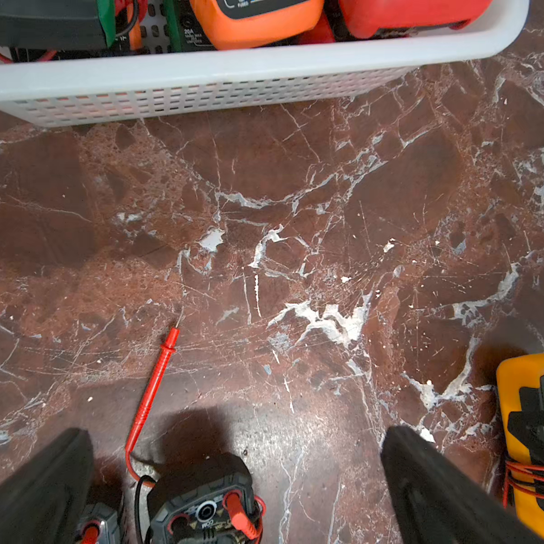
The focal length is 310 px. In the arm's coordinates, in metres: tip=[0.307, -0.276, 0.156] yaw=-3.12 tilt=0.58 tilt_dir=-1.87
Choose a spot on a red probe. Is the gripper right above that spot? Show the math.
Red probe: at (167, 348)
Going straight down, the gripper lands at: (198, 356)
Offset right in the picture ≈ -0.024 m
Offset up in the picture ≈ 0.008 m
Picture right, in the arm's axes = (cos(yaw), sin(yaw)) = (cos(-3.12), sin(-3.12)) = (-1.000, -0.022)
Picture up, in the arm's axes = (-sin(yaw), cos(yaw)) = (0.022, -1.000)
Move = offset right × picture right + offset up × picture up = -0.024 × (-1.000, -0.022) + 0.008 × (0.022, -1.000) = (0.024, -0.007) m
Goal = tip + move = (0.307, -0.276) + (0.024, -0.007) = (0.331, -0.283) m
Length of the move = √(0.024² + (-0.007)²) = 0.025 m
Lined up (within 0.02 m)? 0.025 ≥ 0.02, so no
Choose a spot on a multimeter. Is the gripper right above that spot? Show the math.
Multimeter: at (539, 380)
Going straight down, the gripper lands at: (198, 356)
Offset right in the picture ≈ 0.272 m
Offset up in the picture ≈ -0.022 m
Picture right, in the arm's axes = (cos(yaw), sin(yaw)) = (cos(-3.12), sin(-3.12)) = (-1.000, -0.022)
Picture up, in the arm's axes = (-sin(yaw), cos(yaw)) = (0.022, -1.000)
Move = offset right × picture right + offset up × picture up = 0.272 × (-1.000, -0.022) + (-0.022) × (0.022, -1.000) = (-0.272, 0.016) m
Goal = tip + move = (0.307, -0.276) + (-0.272, 0.016) = (0.035, -0.260) m
Length of the move = √((-0.272)² + 0.016²) = 0.272 m
Lined up (within 0.02 m)? 0.272 ≥ 0.02, so no
